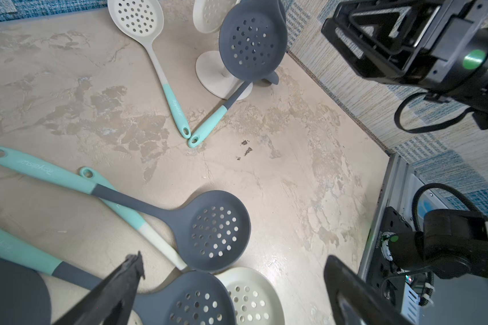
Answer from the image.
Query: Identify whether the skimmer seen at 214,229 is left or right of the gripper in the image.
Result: left
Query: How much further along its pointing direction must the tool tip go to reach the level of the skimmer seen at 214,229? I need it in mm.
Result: 140 millimetres
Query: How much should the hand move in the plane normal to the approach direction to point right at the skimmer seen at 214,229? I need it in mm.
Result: left 28 millimetres, then down 128 millimetres
